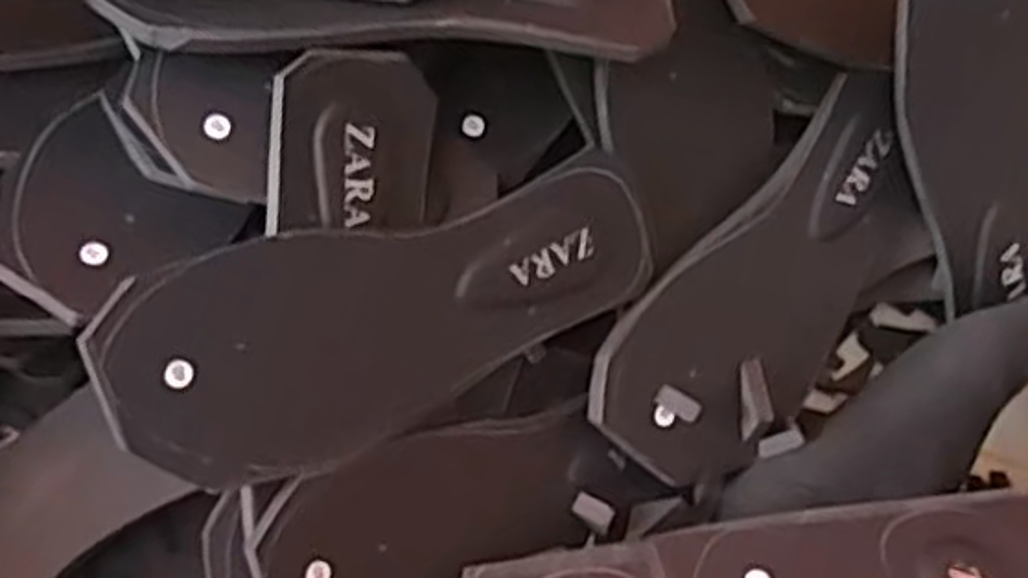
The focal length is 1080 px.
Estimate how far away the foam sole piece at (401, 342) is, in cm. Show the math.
Edges: (103, 415), (647, 234)
Physical size: about 25.5 cm
Size in pixels = sqrt((647 - 103)^2 + (415 - 234)^2) = 573 px
Depth = focal length * physical size / size in pixels = 1080 * 25.5 / 573 = 48.1 cm
